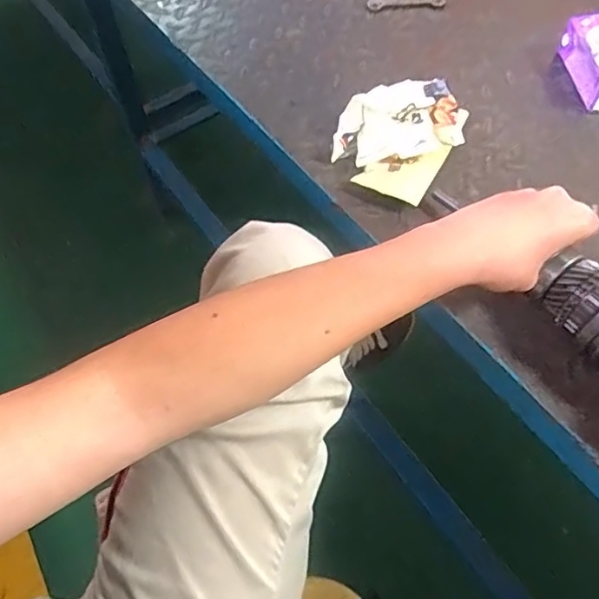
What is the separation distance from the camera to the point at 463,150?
577 millimetres

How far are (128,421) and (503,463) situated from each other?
672mm

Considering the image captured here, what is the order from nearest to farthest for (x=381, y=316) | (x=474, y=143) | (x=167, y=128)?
(x=381, y=316), (x=474, y=143), (x=167, y=128)

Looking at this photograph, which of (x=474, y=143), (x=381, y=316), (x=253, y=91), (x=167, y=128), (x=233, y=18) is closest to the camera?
(x=381, y=316)

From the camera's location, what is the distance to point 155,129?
4.481ft

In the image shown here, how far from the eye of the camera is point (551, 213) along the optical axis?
40.2cm

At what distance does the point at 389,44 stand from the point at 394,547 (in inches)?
27.97

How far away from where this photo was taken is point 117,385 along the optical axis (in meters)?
0.323

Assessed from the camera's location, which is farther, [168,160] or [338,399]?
[168,160]

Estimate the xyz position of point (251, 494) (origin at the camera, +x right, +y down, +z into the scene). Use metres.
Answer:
(-0.038, 0.145, 0.401)

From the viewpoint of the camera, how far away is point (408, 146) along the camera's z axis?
56.4 centimetres

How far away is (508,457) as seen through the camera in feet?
2.730

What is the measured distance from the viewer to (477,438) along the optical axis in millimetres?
847

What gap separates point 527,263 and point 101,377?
0.302 m

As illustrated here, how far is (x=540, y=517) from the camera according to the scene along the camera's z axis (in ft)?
2.638

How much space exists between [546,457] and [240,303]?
64.8 cm

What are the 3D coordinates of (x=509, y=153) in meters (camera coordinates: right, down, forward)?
(0.208, -0.148, 0.576)

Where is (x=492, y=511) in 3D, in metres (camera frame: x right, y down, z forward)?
(0.276, 0.311, 0.825)

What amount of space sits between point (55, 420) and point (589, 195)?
0.505m

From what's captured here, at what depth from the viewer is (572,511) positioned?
790 millimetres

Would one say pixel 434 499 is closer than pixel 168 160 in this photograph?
Yes

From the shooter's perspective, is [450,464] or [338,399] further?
[450,464]

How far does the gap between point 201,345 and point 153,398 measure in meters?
0.044
